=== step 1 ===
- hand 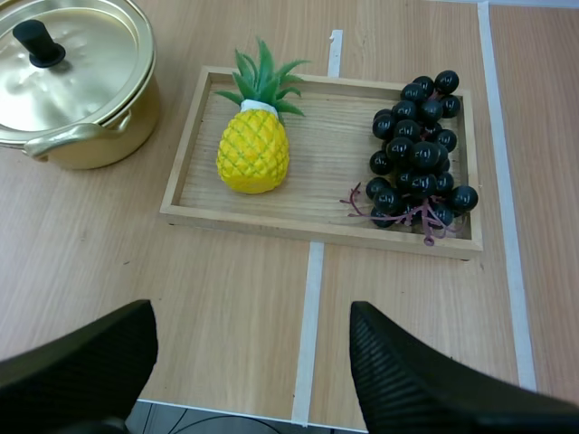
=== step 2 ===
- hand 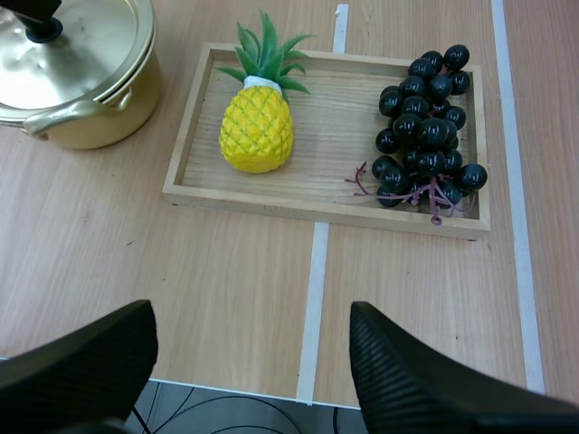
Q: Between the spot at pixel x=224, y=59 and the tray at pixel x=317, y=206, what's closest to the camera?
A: The tray at pixel x=317, y=206 is nearer.
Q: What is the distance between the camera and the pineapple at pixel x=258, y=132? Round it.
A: Estimated at 10 inches.
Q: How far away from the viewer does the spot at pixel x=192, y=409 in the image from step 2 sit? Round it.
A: 33 inches.
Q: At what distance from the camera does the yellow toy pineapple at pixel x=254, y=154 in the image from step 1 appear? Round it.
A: Maybe 10 inches.
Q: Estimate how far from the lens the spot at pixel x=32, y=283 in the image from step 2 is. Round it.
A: 11 inches from the camera.
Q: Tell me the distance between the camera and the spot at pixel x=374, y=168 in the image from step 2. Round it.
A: About 11 inches from the camera.
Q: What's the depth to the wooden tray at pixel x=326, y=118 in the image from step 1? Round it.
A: I'd say 13 inches.
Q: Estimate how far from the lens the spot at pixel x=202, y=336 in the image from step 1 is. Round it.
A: It's about 11 inches away.
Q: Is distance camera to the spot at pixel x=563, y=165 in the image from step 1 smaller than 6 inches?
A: nope
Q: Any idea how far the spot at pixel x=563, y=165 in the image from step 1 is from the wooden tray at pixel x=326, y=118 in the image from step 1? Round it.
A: roughly 9 inches
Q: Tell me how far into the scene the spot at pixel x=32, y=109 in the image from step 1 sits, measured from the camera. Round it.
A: Maybe 11 inches.
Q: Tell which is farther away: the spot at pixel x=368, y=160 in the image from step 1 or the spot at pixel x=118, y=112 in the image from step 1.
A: The spot at pixel x=368, y=160 in the image from step 1.
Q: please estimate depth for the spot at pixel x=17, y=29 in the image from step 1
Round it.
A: That's 10 inches.
